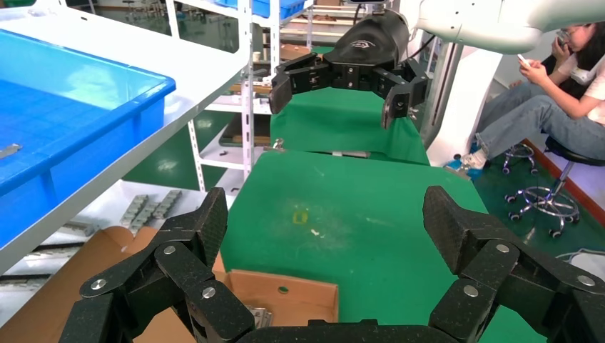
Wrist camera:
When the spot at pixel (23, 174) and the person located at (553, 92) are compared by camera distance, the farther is the person located at (553, 92).
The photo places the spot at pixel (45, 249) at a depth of 0.689 metres.
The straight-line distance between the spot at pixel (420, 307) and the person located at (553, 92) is 1.593 metres.
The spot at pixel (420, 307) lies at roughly 0.512 metres from the camera.
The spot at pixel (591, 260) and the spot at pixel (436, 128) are 1.084 metres apart.
